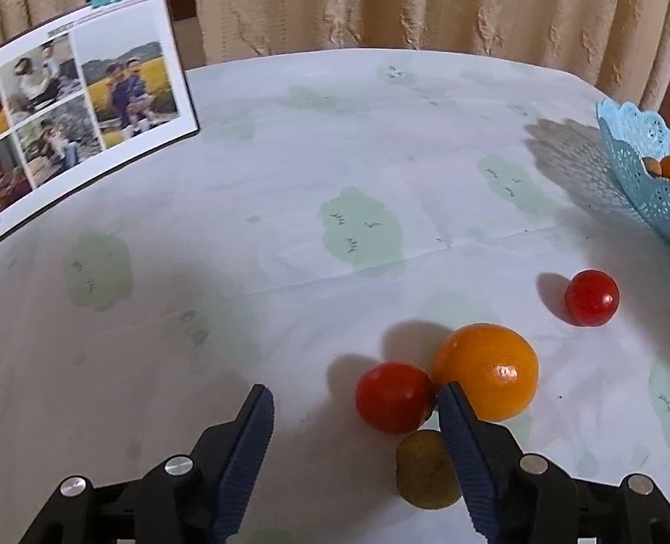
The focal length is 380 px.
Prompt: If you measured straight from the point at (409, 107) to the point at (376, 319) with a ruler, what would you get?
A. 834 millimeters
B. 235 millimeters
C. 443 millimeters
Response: B

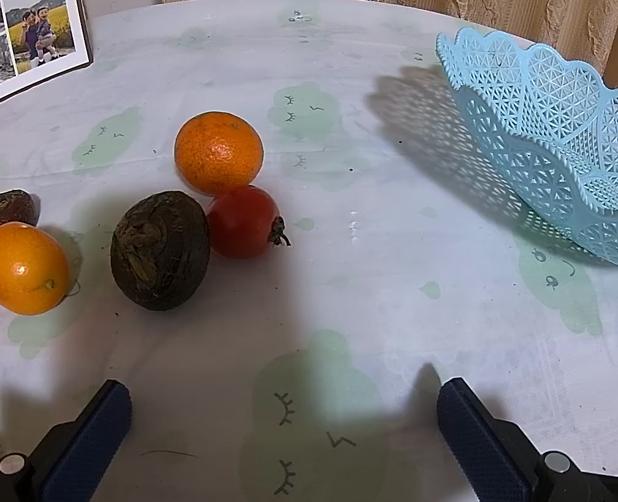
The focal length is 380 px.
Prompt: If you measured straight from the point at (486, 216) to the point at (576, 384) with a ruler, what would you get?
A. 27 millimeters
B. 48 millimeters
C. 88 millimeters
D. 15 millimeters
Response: C

